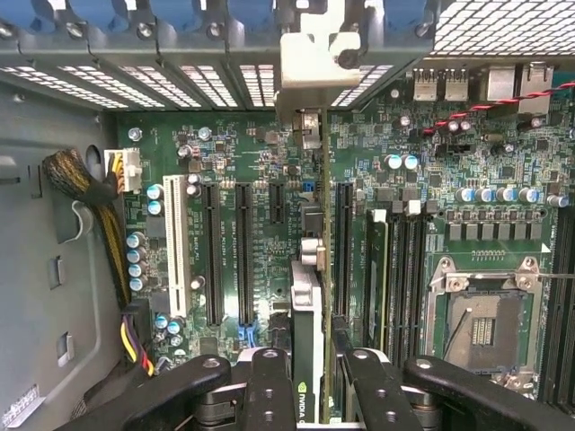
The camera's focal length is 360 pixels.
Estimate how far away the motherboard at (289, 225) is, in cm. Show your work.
True size ≈ 27.8 cm
Opposite edges: (125, 213), (555, 246)
Size in pixels = √((555 − 125)² + (246 − 213)²) = 431 px
Distance from the camera = focal length × true size ÷ size in pixels = 360 × 27.8 ÷ 431 = 23.2 cm
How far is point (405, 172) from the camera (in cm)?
22.0
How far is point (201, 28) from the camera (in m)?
0.10
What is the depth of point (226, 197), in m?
0.22
